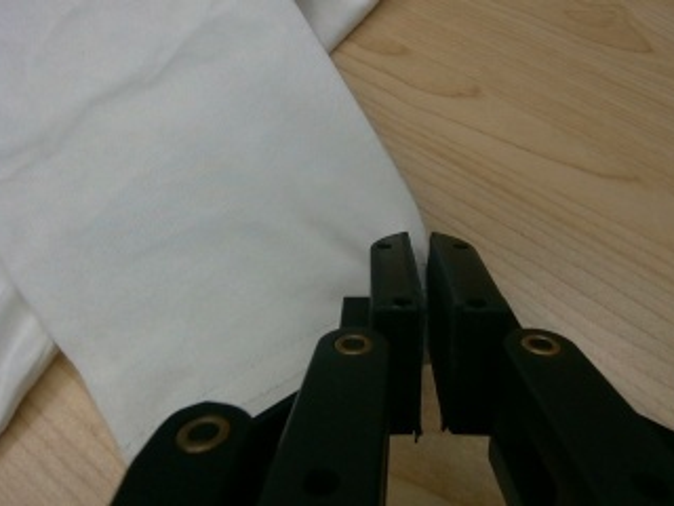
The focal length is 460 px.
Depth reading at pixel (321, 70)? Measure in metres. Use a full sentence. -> From the viewpoint of this photo, pixel (321, 70) is 0.161 m away.
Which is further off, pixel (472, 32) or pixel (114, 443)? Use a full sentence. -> Out of pixel (472, 32) and pixel (114, 443), the one further from the camera is pixel (472, 32).
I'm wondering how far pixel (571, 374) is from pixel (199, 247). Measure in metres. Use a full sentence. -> The distance separating pixel (199, 247) and pixel (571, 374) is roughly 0.102 m.
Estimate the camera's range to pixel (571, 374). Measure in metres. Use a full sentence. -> The distance from the camera to pixel (571, 374) is 0.061 m.
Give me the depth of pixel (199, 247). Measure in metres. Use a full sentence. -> In this image, the depth of pixel (199, 247) is roughly 0.132 m.
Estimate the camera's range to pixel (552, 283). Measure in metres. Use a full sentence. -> In this image, the depth of pixel (552, 283) is roughly 0.140 m.
